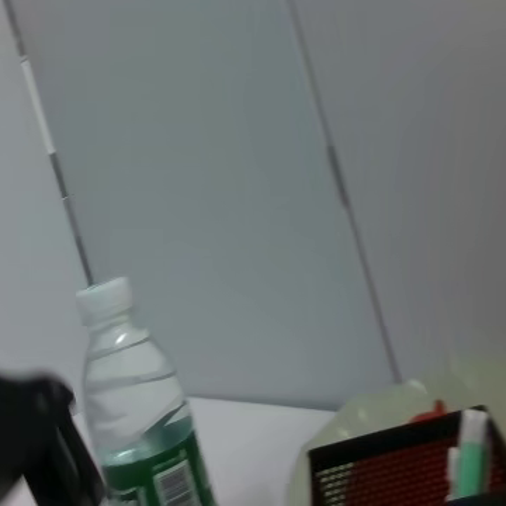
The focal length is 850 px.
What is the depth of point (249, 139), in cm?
69.6
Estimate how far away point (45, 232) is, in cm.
93.4
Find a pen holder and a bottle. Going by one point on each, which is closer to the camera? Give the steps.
Pen holder: at (394, 467), depth ≈ 33.7 cm
Bottle: at (135, 404), depth ≈ 47.9 cm
Depths: 33.7 < 47.9
Closer to the camera: pen holder
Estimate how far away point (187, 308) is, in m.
0.828
